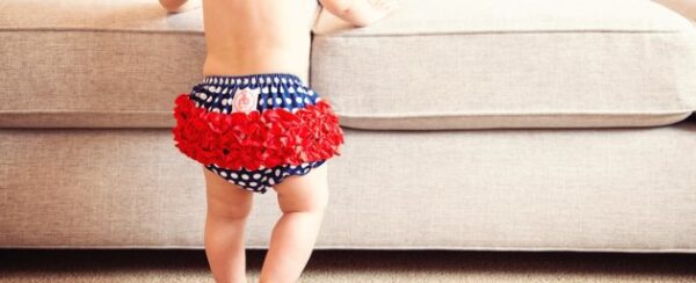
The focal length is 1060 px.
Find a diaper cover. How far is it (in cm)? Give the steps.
Position in the image: (255, 128)
Edge pixels: (176, 121), (342, 135)
Size in the image = sqrt((342 - 176)^2 + (135 - 121)^2) = 167 px
Actual size: about 25.7 cm
Distance = focal length * actual size / size in the image = 1060 * 25.7 / 167 = 163.1 cm
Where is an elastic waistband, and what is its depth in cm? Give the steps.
Position in the image: (253, 80)
Edge pixels: (203, 80), (301, 79)
Size in the image = sqrt((301 - 203)^2 + (80 - 79)^2) = 98 px
Actual size: about 15.2 cm
Distance = focal length * actual size / size in the image = 1060 * 15.2 / 98 = 164.4 cm
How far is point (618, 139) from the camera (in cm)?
193.0
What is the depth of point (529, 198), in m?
1.935
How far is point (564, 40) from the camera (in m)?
1.877
